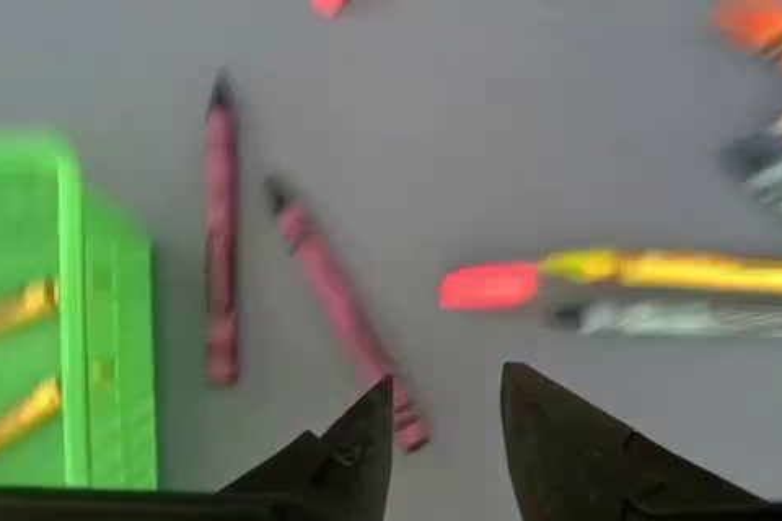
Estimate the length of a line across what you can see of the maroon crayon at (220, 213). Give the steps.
Real size ≈ 9.6 cm
Opposite edges: (220, 72), (220, 383)
Size in pixels = 383 - 72 = 311 px
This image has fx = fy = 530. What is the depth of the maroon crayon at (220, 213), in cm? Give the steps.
Depth = focal length × real size / size in pixels = 530 × 9.6 / 311 = 16.4 cm
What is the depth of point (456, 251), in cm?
15.9
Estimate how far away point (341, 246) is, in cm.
16.1
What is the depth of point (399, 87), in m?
0.161
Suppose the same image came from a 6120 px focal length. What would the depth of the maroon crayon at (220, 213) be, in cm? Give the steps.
Depth = focal length × real size / size in pixels = 6120 × 9.6 / 311 = 188.9 cm
